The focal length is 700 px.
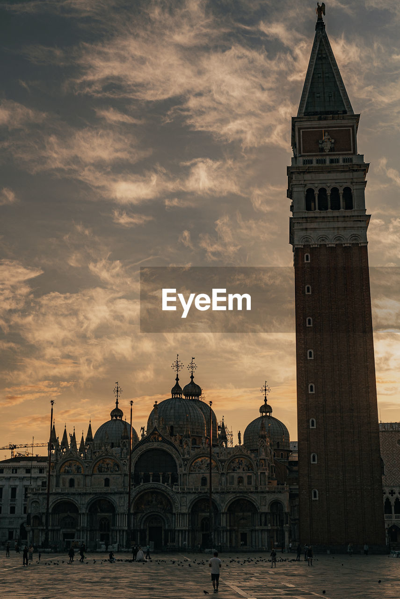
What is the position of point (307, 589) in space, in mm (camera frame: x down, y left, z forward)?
(13148, -4852, 31781)

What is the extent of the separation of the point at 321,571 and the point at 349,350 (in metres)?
32.3

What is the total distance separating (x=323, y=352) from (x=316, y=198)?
57.4 ft

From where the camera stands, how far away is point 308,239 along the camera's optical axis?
76812 millimetres

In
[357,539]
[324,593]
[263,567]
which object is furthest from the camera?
[357,539]

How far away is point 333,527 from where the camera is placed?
224 ft

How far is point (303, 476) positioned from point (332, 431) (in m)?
5.36

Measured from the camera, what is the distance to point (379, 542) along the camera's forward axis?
222 ft

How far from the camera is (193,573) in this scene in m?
43.6

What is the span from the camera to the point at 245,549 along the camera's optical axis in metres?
78.8

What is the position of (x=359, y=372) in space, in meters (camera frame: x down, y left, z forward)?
(7.52, -16.34, 72.06)

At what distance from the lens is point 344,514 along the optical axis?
2699 inches

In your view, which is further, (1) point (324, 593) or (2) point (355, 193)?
(2) point (355, 193)

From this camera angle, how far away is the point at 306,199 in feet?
258

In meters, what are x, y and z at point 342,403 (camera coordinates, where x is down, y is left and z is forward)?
(10.54, -14.51, 71.38)

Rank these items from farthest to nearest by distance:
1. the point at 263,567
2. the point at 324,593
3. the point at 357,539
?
the point at 357,539
the point at 263,567
the point at 324,593

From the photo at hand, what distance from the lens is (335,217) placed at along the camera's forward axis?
7669cm

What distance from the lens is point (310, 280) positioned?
75875 millimetres

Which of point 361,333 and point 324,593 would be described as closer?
point 324,593

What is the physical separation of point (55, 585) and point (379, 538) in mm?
42655

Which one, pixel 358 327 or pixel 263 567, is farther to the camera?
pixel 358 327

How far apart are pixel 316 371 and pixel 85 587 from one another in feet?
144

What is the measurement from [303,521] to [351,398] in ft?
42.8
